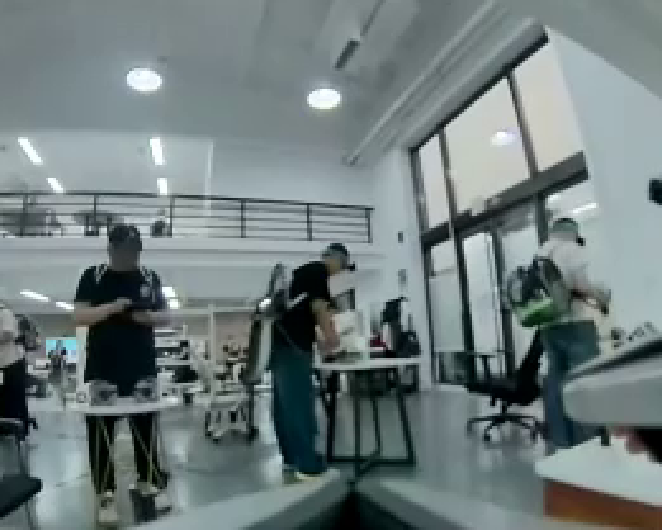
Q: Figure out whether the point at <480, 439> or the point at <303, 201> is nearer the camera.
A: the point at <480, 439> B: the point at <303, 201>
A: A
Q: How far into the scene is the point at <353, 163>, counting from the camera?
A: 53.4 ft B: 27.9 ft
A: B
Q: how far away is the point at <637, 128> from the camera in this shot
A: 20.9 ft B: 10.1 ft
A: B
